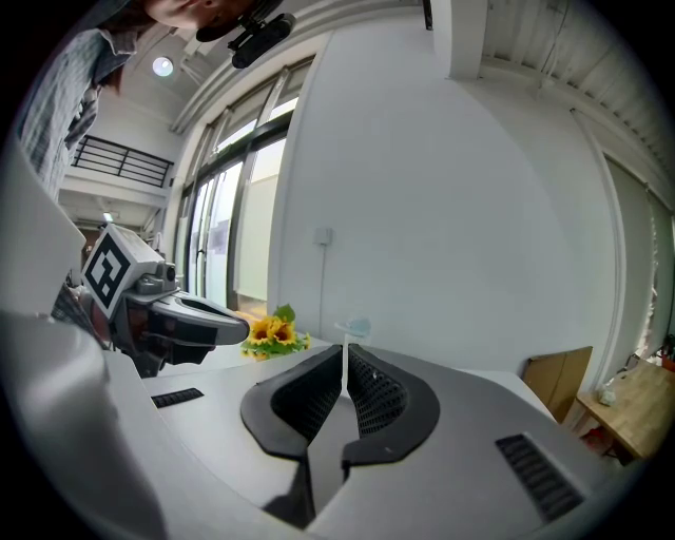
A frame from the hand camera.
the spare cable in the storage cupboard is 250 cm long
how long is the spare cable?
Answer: 250 cm
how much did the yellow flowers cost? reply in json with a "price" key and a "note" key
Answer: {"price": null, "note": "can't tell the price from the photo"}
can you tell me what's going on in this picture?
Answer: it's a fisheye view from a gripper with black fingers in a bright room, with a white wall, tall windows, yellow flowers, another gripper-like device with a black and white marker on the left, and part of a person at the top left.
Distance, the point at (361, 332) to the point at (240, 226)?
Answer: Approx. 71.4 inches.
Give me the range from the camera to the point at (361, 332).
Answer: Approx. 17.8 inches.
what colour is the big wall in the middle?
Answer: white
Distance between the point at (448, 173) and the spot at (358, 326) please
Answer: Approx. 30.0 inches.
